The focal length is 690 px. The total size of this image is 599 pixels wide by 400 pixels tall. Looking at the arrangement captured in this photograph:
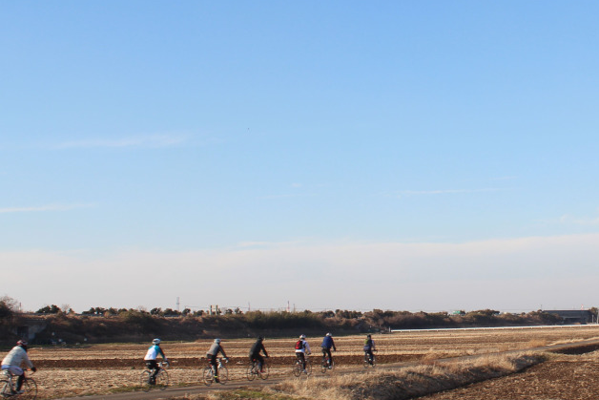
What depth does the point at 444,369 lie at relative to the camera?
34051 mm

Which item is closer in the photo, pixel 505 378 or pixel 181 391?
pixel 181 391

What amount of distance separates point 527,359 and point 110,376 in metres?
25.6

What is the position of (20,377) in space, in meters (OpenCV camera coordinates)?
(-9.06, 5.77, 22.75)

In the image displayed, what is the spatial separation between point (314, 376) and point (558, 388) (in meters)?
10.5

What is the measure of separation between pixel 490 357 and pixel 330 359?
11.5 metres

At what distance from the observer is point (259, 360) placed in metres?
31.3

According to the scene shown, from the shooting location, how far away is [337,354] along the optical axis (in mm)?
58165

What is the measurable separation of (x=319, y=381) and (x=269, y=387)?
78.8 inches

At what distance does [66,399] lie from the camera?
2466cm

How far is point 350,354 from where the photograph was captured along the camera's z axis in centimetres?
5752

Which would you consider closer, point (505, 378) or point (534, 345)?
point (505, 378)

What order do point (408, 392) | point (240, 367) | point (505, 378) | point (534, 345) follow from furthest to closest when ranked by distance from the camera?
point (534, 345), point (240, 367), point (505, 378), point (408, 392)

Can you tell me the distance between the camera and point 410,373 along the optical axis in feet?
104

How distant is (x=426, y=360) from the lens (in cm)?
4284

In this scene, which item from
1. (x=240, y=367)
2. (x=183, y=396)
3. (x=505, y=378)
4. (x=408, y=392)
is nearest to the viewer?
(x=183, y=396)

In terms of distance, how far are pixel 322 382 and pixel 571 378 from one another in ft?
43.1

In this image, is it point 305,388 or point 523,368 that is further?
point 523,368

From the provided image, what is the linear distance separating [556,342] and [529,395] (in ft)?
156

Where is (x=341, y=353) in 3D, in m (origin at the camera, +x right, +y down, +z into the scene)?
(3.66, 13.23, 59.85)

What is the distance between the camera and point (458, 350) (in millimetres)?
58601

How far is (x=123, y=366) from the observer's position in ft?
158

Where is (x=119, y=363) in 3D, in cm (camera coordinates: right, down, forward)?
(-1335, 1212, 5187)
